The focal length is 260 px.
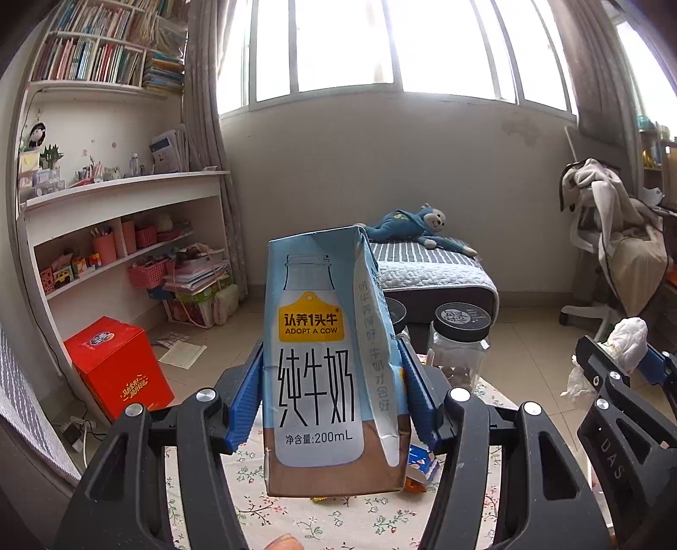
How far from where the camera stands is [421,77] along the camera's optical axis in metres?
0.921

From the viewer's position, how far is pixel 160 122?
102.6cm

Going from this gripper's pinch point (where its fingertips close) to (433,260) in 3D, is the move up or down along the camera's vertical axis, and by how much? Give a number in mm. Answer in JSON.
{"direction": "up", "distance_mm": 91}

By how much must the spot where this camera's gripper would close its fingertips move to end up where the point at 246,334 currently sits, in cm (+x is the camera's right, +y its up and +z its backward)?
(-39.4, -21.1, -99.1)

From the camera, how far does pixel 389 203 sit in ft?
3.765

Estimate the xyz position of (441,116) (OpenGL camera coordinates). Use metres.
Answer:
(0.490, 0.744, -0.947)

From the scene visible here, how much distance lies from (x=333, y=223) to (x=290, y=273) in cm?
115.5

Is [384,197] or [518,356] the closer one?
[518,356]

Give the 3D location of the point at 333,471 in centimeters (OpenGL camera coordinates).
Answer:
(0.0, -6.6, -7.3)

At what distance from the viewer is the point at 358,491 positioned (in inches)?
2.68

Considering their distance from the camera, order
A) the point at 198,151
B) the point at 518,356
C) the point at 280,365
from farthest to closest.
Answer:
1. the point at 198,151
2. the point at 518,356
3. the point at 280,365

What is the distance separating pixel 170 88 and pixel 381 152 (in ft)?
3.837

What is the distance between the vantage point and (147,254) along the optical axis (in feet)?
3.621

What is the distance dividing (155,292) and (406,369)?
1.400m

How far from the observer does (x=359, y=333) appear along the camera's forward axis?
10.3 cm

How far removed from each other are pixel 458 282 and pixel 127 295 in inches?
55.62

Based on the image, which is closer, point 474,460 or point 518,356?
point 474,460

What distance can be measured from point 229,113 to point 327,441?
60.51 inches

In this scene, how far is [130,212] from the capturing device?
668mm

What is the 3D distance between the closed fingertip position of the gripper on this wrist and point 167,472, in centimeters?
37.6

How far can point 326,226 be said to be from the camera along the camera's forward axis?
1.252 metres

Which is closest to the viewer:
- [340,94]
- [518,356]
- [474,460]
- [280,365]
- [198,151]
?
[474,460]

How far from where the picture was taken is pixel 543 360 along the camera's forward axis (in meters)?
0.737

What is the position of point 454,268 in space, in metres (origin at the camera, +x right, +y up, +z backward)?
(0.317, 0.030, -0.636)

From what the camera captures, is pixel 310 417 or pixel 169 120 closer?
pixel 310 417

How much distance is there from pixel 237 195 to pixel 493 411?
1439 mm

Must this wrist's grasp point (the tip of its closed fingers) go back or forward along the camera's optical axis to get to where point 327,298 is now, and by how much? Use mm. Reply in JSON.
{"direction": "back", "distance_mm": 19}
